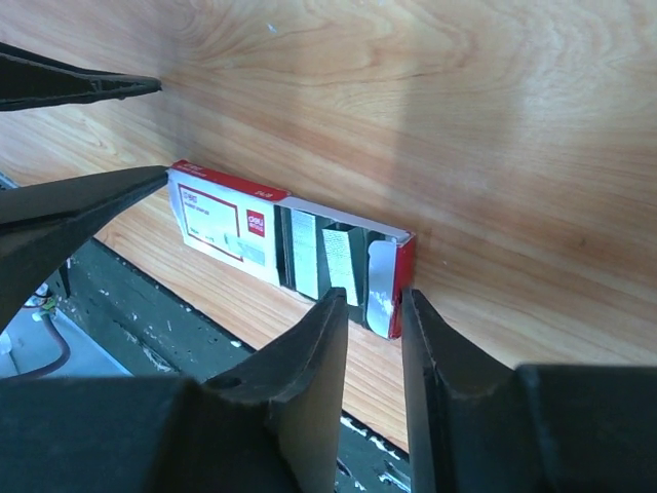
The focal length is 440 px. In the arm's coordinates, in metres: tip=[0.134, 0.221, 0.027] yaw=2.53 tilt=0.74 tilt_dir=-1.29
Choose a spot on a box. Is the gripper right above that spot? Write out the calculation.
Box: pixel (303, 245)
Spot straight below the gripper: (366, 289)
Gap right in the picture ≈ -0.029 m
Gap up in the picture ≈ 0.009 m
Picture right, in the arm's axes = (cos(yaw), sin(yaw)) = (cos(2.53), sin(2.53)) = (-0.819, 0.574)
Picture up, in the arm's axes = (-sin(yaw), cos(yaw)) = (-0.574, -0.819)
Move = gap right × picture right + gap up × picture up = -0.029 × (-0.819, 0.574) + 0.009 × (-0.574, -0.819) = (0.019, -0.024) m
Target = tip + move = (0.134, 0.221) + (0.019, -0.024) = (0.153, 0.197) m
Distance to move = √(0.019² + (-0.024)²) = 0.031 m
Lined up (within 0.02 m)? 0.031 ≥ 0.02, so no
